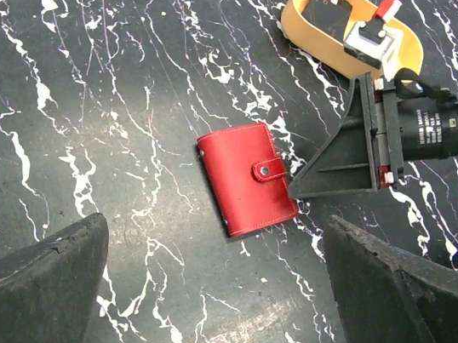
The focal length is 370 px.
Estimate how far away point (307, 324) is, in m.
0.355
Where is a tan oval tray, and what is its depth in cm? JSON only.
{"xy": [294, 19], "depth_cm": 43.5}
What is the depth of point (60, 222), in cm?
31.7
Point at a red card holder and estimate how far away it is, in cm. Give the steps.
Pixel: (247, 179)
Endpoints: (231, 127), (264, 227)
Apparent size = √((264 - 231)² + (227 - 127)²) = 105 px
True size ≈ 10.5 cm
Depth = focal length × true size / apparent size = 370 × 10.5 / 105 = 37.0 cm
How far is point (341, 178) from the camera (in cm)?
32.6
